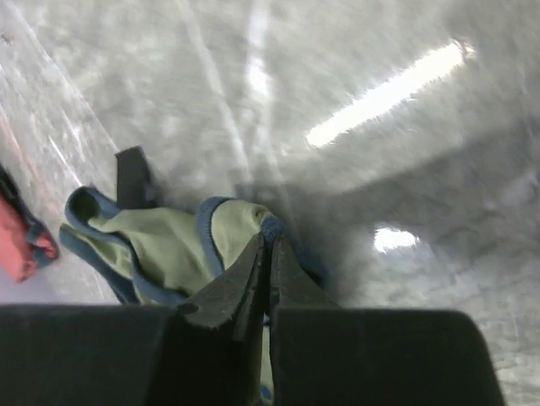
Which of the spot at (358, 267) and the spot at (137, 167) is the camera farther from? -> The spot at (137, 167)
What's the 3D distance the spot at (358, 267) to the spot at (274, 120)? -> 0.074 m
So which is further, the spot at (305, 88) or the spot at (468, 24)? -> The spot at (305, 88)
Range to the spot at (480, 120)? -> 0.101 m
